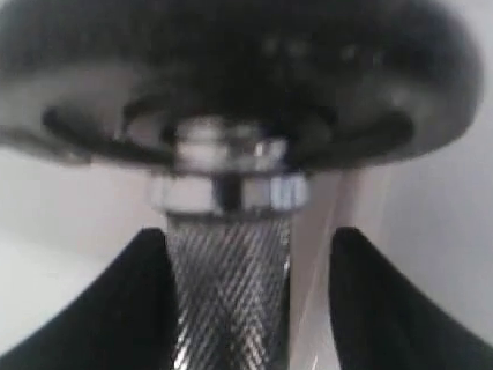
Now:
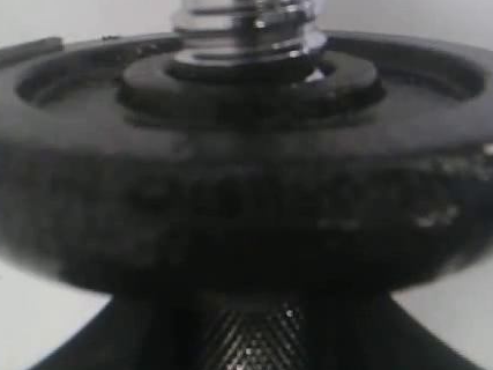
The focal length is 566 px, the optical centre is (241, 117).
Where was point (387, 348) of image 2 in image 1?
on the gripper
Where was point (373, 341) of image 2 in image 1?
on the gripper
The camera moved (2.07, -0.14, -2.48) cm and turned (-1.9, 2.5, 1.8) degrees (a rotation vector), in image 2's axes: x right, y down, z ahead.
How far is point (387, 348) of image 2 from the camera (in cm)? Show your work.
Match in image 1: it moves with the camera, so can't triangulate
Depth by eye: about 7.6 cm
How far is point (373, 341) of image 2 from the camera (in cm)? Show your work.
Match in image 1: it moves with the camera, so can't triangulate
Depth by eye: about 7.8 cm
